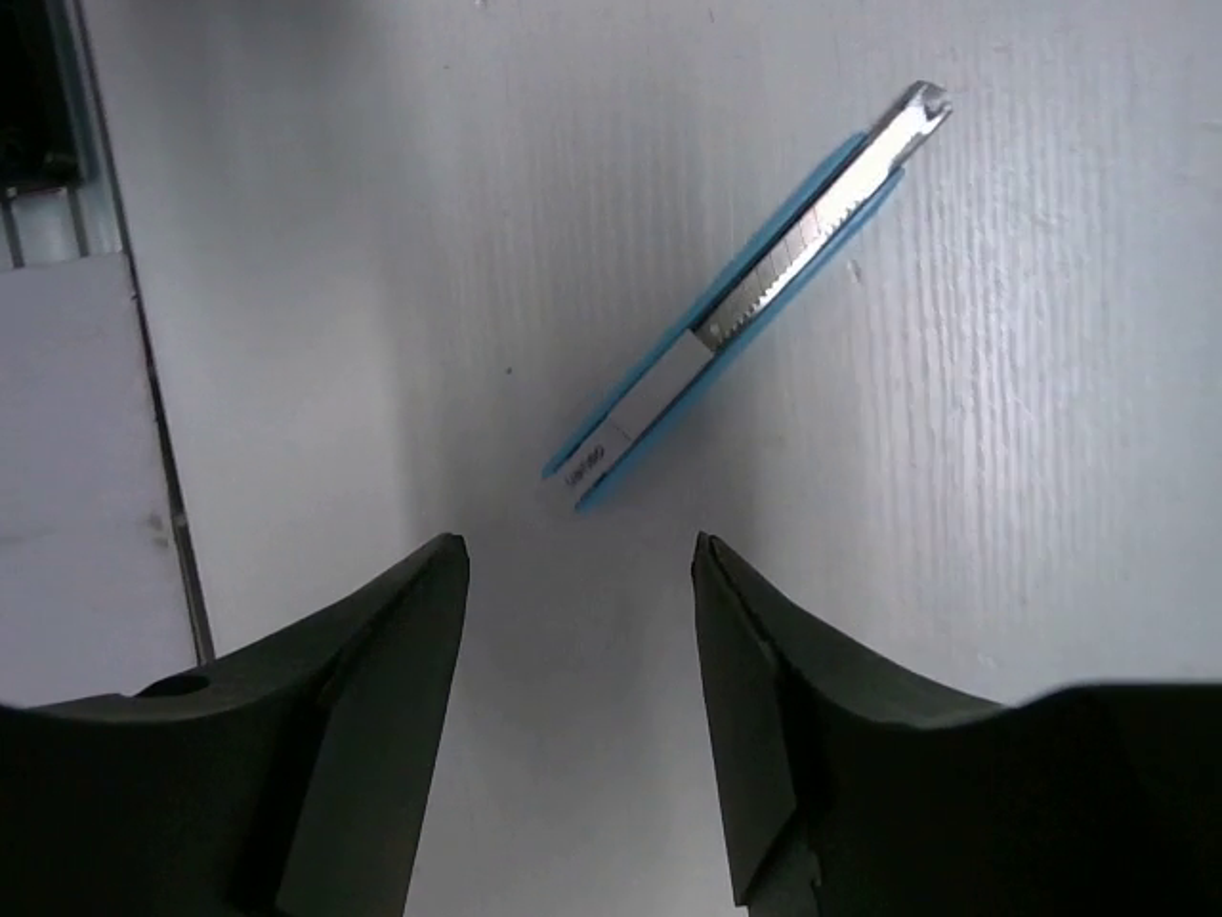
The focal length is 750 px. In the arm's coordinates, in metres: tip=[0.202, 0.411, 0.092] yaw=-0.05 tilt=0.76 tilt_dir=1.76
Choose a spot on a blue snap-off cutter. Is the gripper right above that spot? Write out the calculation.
Blue snap-off cutter: at (854, 180)
Spot straight below the gripper: (646, 491)
Error right in the picture ≈ 0.054 m
Error up in the picture ≈ 0.083 m
Picture right, in the arm's axes = (cos(yaw), sin(yaw)) = (cos(-0.05), sin(-0.05)) = (0.999, -0.050)
Picture up, in the arm's axes = (-sin(yaw), cos(yaw)) = (0.050, 0.999)
Move = error right · picture right + error up · picture up = 0.054 · (0.999, -0.050) + 0.083 · (0.050, 0.999) = (0.058, 0.080) m
Target = tip + move = (0.202, 0.411) + (0.058, 0.080) = (0.260, 0.491) m
Length of the move = √(0.058² + 0.080²) = 0.099 m
Lined up (within 0.02 m)? 0.099 ≥ 0.02, so no
